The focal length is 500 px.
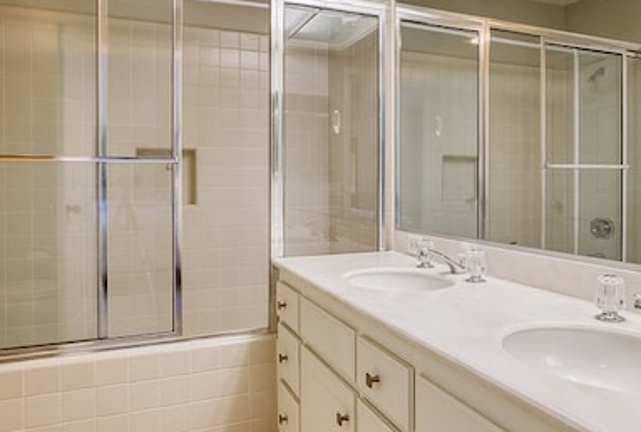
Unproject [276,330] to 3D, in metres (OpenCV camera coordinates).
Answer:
(-0.18, 0.50, 2.27)

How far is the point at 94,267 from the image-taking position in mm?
2877

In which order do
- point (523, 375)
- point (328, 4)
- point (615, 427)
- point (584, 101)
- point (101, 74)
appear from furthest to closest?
point (101, 74), point (328, 4), point (584, 101), point (523, 375), point (615, 427)

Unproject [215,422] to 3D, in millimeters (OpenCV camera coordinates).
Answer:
(-425, 860, 2214)

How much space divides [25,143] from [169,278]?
0.91 meters

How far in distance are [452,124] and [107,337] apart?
5.66 feet

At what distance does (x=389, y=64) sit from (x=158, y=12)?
125cm

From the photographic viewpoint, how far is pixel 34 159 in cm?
215

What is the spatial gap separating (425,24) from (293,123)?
760 mm

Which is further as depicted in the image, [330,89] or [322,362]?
[330,89]

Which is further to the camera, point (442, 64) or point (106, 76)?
point (106, 76)

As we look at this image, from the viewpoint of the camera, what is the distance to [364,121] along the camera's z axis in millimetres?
2494

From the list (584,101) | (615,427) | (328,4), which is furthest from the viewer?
(328,4)

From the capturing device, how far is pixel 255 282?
256 cm

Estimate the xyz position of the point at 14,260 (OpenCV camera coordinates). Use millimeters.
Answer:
(-1410, 198, 2551)

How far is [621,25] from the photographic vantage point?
3.90 ft

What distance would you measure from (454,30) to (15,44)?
6.89 feet

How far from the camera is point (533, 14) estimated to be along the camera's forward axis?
152 cm

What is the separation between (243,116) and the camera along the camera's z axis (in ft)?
10.5

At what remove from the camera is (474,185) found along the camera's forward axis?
6.42 feet

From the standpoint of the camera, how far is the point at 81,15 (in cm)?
253

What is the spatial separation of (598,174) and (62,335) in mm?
2233
